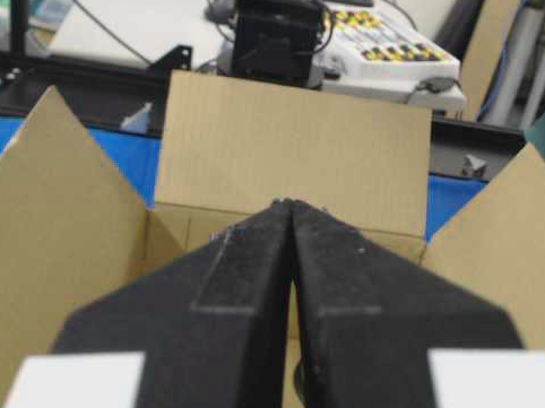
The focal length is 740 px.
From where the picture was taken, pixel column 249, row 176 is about 48.5 cm away.
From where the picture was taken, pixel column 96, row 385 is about 8.0 cm away.
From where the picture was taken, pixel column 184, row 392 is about 8.0 cm away.
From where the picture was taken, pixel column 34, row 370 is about 8.2 cm away.
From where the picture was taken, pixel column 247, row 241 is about 12.7 cm away.
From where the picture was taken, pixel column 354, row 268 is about 11.1 cm away.
